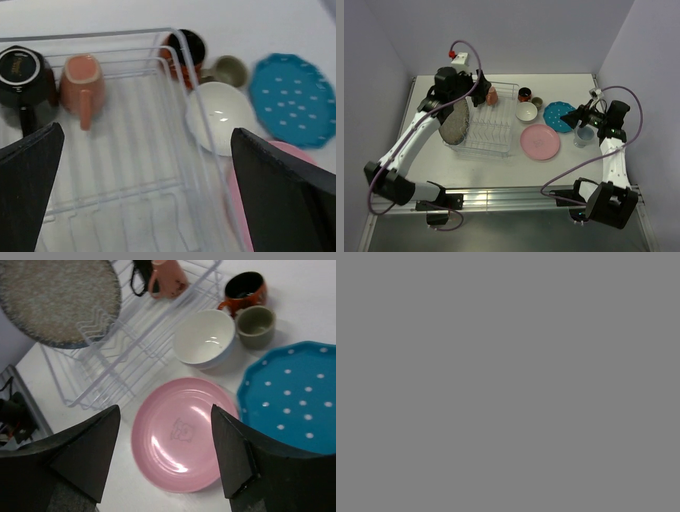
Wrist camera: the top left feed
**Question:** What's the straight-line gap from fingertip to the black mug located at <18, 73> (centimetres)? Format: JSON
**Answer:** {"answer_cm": 24.1}

